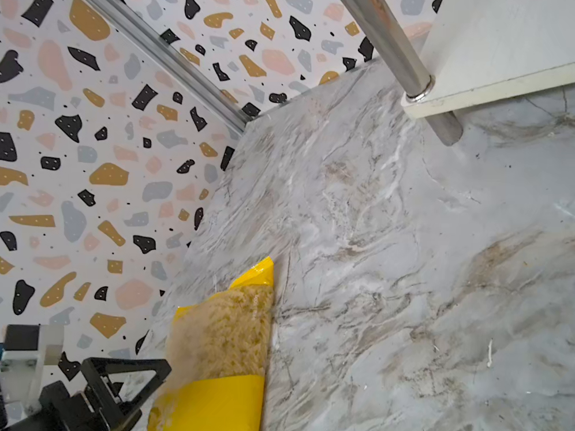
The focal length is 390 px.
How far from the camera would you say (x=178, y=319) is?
54.7 cm

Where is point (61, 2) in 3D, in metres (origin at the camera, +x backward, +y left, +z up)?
(-0.781, 0.369, 0.330)

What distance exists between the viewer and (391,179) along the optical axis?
42.9 cm

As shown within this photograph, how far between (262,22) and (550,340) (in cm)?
64.1

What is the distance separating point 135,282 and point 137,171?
0.651 ft

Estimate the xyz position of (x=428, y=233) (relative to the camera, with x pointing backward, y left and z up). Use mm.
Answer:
(-348, -134, -16)

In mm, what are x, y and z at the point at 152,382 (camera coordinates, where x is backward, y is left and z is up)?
(-398, 129, -157)

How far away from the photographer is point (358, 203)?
453 millimetres

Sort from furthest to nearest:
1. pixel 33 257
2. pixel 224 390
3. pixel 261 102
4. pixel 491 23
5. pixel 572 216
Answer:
1. pixel 261 102
2. pixel 33 257
3. pixel 224 390
4. pixel 491 23
5. pixel 572 216

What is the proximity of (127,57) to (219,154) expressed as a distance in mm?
228

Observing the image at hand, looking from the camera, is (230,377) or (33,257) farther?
(33,257)

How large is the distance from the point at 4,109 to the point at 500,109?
29.03 inches

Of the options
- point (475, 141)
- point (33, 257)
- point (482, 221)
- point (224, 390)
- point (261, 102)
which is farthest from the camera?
point (261, 102)

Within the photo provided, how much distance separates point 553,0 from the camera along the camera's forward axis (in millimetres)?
288

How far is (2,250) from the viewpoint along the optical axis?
69.4 centimetres

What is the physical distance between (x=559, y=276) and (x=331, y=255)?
24.5cm

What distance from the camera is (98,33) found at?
31.78 inches

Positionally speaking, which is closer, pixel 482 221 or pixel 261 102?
pixel 482 221

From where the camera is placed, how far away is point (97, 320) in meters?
0.750

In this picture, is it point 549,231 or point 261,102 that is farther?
point 261,102

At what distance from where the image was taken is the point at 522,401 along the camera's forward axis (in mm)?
214

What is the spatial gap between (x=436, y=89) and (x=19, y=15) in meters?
0.708

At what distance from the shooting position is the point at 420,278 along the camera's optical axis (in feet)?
1.075
